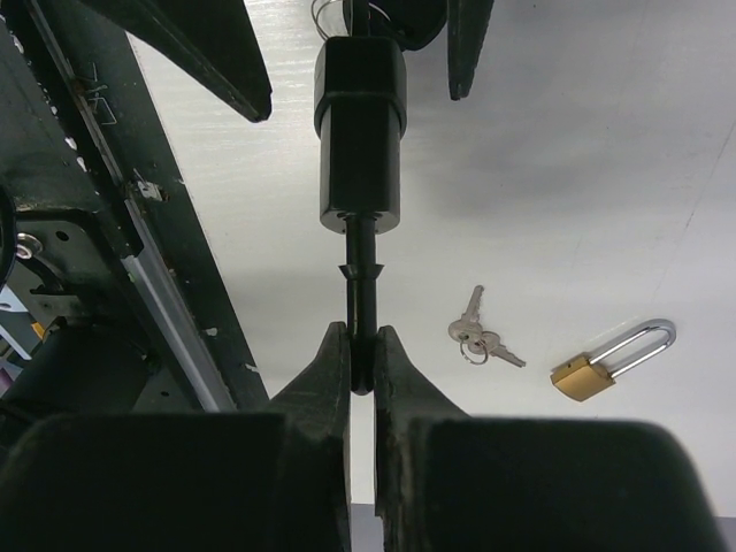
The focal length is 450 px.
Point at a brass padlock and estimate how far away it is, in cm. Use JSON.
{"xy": [581, 378], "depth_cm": 27.6}
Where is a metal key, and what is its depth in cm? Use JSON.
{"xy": [464, 330], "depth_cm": 26.8}
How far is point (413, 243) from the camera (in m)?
0.230
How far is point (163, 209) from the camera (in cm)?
24.9
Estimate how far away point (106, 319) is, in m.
0.270
